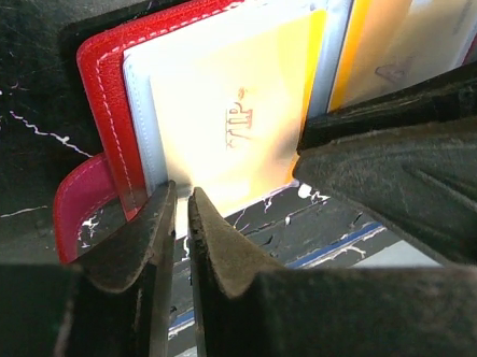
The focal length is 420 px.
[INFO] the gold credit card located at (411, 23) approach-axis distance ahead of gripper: 0.038 m.
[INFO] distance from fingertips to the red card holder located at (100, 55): 0.066 m.
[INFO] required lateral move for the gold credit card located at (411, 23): Right.
